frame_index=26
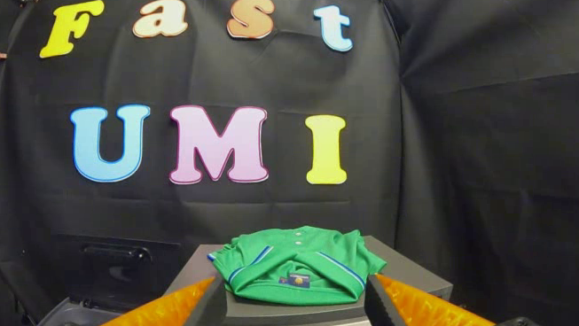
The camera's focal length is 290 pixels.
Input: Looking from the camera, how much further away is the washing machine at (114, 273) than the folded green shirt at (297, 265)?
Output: Around 0.162 m, I think.
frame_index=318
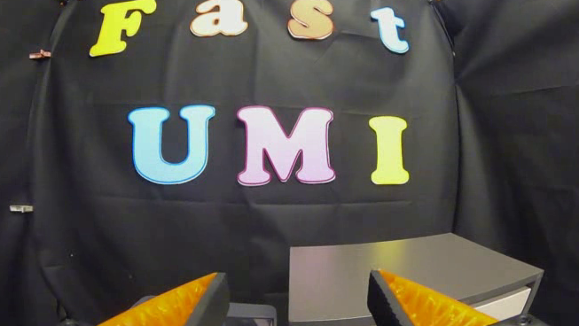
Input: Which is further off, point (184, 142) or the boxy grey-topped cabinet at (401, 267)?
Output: Point (184, 142) is deeper.
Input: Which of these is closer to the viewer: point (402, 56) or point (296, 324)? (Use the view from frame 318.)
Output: Point (296, 324), I think.
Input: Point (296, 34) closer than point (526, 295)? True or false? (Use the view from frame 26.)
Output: false
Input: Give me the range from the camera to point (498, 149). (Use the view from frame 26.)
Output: Looks like 0.705 m.
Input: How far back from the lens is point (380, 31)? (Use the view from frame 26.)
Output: The depth is 1.150 m.
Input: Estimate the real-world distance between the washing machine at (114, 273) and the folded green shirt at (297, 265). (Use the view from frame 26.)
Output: That's roughly 0.470 m.
